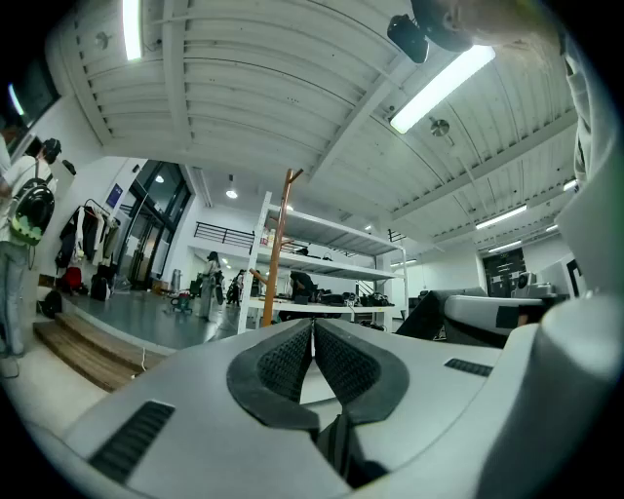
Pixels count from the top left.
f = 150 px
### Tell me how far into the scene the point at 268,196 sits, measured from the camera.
Roughly 1.29 m

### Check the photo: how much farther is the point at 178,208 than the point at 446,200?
Roughly 2.48 m

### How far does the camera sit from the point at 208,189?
Roughly 5.29 m

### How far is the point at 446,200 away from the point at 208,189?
Roughly 7.80 m

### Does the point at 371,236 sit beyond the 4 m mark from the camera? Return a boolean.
False

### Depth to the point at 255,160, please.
Roughly 1.86 m

